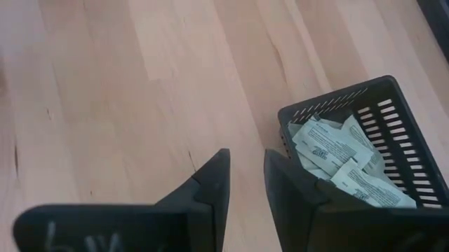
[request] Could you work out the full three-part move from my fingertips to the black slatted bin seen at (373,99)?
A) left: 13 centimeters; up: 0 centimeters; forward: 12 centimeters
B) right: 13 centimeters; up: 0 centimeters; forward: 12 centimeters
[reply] B) right: 13 centimeters; up: 0 centimeters; forward: 12 centimeters
